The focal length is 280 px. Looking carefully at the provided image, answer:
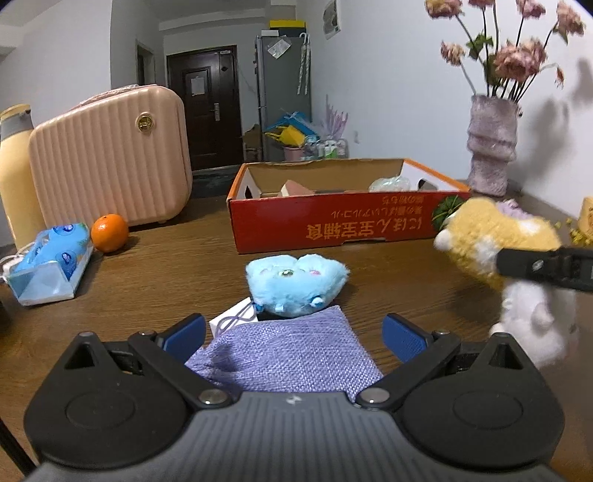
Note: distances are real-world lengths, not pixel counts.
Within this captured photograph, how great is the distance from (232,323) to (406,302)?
159mm

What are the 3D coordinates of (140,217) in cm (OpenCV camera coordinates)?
(-26.1, -5.2, 41.5)

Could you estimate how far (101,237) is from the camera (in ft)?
1.106

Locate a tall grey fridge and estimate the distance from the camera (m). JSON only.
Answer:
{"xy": [282, 96], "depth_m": 2.654}

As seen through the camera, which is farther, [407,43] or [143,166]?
[407,43]

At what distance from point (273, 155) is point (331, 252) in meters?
2.749

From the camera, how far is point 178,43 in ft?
10.900

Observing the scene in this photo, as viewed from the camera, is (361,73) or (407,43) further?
(361,73)

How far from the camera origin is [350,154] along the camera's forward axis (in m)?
1.988

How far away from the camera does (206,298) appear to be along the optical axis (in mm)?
265

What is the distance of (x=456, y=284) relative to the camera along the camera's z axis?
0.262 m

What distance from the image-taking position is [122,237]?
362 millimetres

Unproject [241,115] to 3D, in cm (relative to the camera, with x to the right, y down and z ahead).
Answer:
(-89.3, -220.8, 422.9)

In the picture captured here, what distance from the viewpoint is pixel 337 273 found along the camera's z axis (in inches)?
9.39

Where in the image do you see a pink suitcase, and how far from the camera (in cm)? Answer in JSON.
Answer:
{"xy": [108, 156], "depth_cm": 35.4}

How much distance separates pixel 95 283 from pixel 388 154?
4.948 ft

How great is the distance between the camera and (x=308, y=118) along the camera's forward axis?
281.6cm

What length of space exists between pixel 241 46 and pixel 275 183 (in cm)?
450.9

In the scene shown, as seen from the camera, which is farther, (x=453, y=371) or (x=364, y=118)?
(x=364, y=118)

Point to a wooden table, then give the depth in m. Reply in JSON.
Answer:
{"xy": [167, 267], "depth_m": 0.319}
